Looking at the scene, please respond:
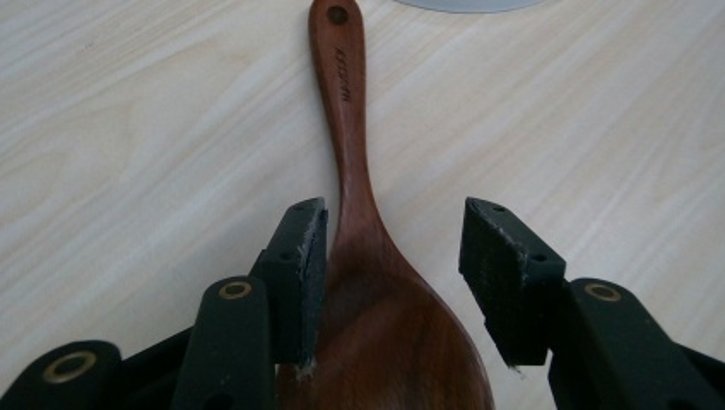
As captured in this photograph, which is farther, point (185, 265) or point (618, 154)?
point (618, 154)

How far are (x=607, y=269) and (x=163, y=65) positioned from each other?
0.205m

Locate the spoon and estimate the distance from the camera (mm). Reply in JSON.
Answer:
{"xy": [358, 222], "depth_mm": 133}

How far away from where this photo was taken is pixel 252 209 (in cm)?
14.4

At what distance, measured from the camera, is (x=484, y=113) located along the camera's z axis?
0.166 m

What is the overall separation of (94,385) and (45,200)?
12.1 centimetres

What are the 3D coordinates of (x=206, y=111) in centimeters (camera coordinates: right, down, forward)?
(-6.4, -3.8, 15.1)

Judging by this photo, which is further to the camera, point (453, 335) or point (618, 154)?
point (618, 154)

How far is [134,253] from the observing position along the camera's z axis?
136mm

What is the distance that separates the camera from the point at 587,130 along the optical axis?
6.67 inches

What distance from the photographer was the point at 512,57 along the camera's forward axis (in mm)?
174

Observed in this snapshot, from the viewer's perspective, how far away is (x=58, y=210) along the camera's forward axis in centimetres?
13.6

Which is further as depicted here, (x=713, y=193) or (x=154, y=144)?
(x=713, y=193)

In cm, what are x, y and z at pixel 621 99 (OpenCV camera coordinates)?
(12.3, -5.0, 17.5)

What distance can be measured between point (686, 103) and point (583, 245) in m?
0.095

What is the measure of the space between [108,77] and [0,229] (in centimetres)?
6.8

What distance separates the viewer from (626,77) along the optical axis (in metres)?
0.179

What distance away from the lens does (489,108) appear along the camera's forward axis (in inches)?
6.55
